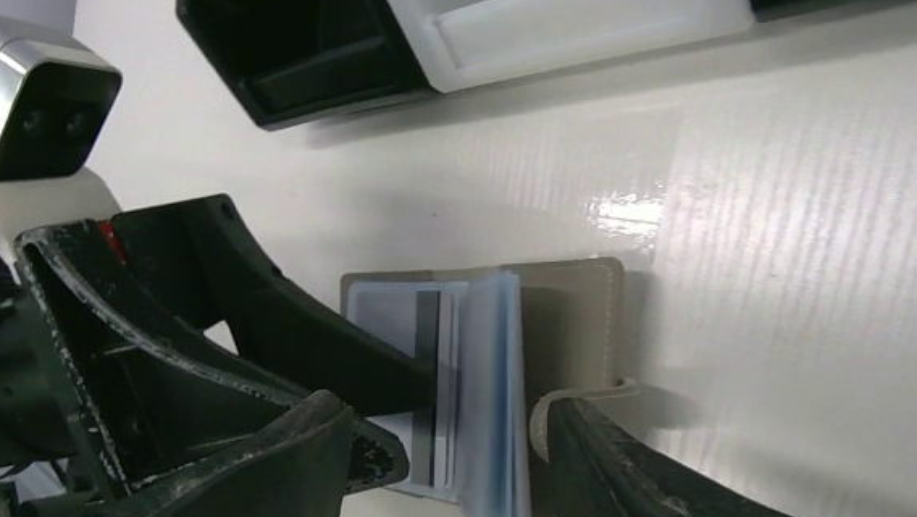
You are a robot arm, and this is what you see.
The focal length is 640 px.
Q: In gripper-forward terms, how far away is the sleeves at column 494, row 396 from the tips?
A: 1.5 in
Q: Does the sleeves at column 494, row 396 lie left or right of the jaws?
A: Right
